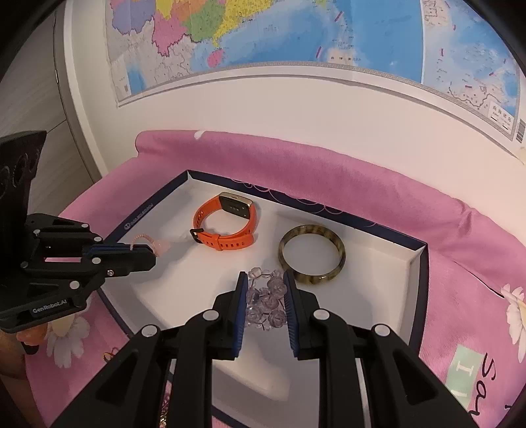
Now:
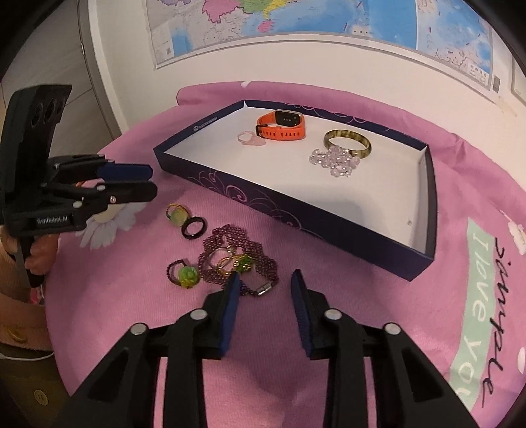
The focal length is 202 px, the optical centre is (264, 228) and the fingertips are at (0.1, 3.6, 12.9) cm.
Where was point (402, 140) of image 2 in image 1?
[391, 238]
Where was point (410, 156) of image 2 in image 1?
[400, 255]
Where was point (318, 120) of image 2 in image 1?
[276, 208]
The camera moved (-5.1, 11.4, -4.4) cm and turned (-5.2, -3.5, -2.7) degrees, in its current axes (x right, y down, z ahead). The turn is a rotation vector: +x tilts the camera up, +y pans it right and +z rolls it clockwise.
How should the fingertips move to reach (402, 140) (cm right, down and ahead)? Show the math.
Same point in image 1: (391, 238)
Lens distortion: too large to triangulate
Depth ≈ 19.7 cm
Right of the camera ≈ 17.8 cm
Down from the camera ≈ -11.3 cm
From the fingertips = (right, down, depth) - fingertips = (17.8, -11.3, 19.7) - (0.1, 3.6, 12.9) = (17.7, -14.9, 6.8) cm
Between the fingers? no
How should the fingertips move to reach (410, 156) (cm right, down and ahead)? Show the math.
Same point in image 1: (400, 255)
Lens distortion: too large to triangulate
Depth ≈ 20.2 cm
Right of the camera ≈ 19.2 cm
Down from the camera ≈ -9.4 cm
From the fingertips = (right, down, depth) - fingertips = (19.2, -9.4, 20.2) - (0.1, 3.6, 12.9) = (19.1, -13.0, 7.3) cm
Between the fingers? no
